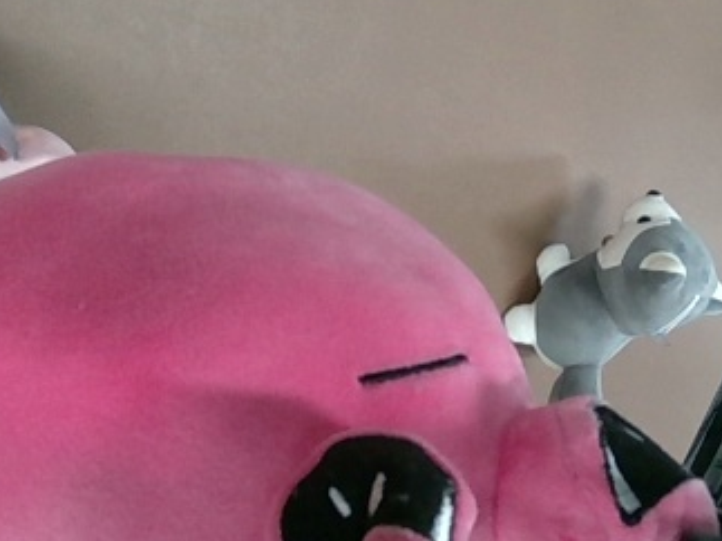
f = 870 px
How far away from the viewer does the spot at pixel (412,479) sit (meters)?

0.154 m

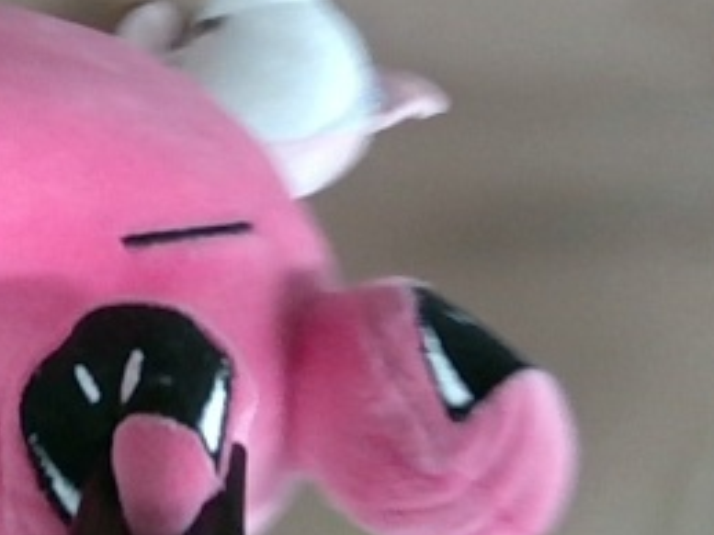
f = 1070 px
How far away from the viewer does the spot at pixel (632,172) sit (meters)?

0.842 m

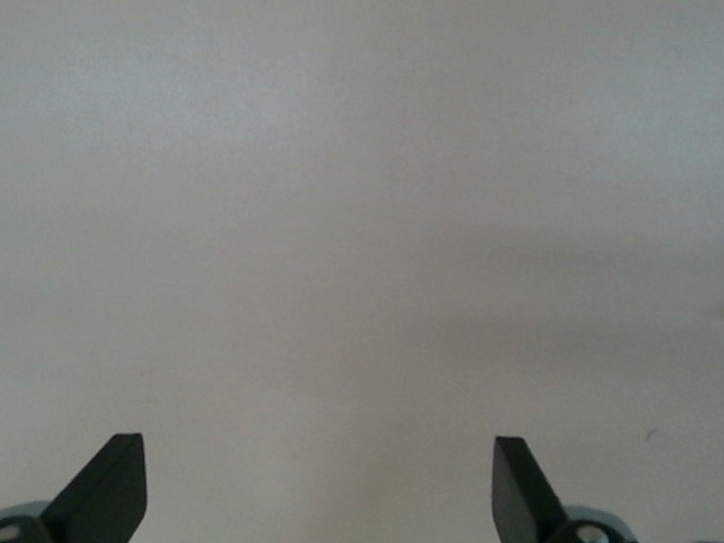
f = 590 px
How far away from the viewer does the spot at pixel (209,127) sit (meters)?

0.622 m

